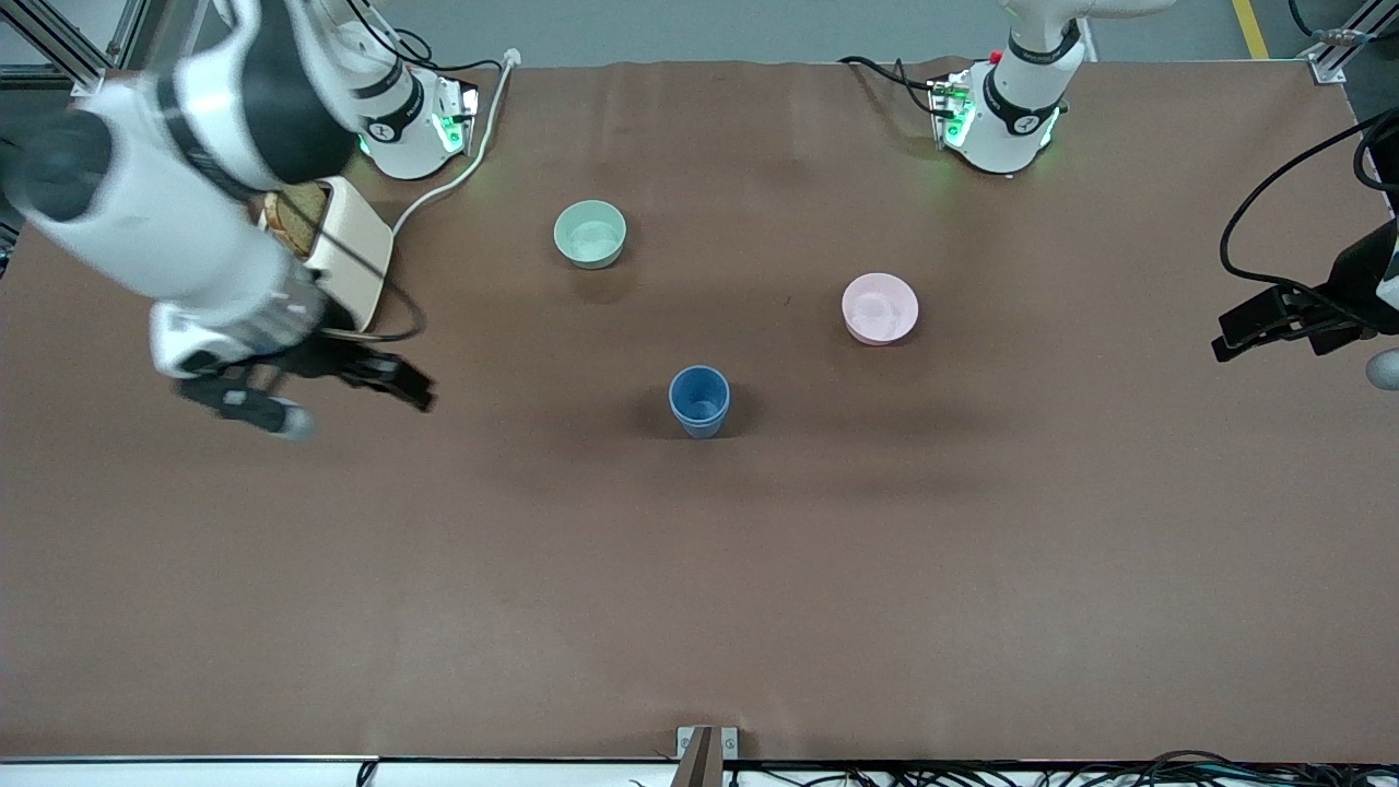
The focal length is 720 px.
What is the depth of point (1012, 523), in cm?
106.2
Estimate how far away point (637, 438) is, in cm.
112.4
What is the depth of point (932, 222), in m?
1.249
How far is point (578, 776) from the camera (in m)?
0.965
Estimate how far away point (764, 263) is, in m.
1.228
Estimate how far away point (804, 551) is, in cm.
105.4
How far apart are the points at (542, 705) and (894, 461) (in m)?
0.616
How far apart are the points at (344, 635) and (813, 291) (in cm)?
88.5
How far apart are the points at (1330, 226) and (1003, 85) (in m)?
0.639
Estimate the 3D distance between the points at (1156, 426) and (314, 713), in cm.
129.8
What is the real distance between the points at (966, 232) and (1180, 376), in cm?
40.5
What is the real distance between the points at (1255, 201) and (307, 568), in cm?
166.4
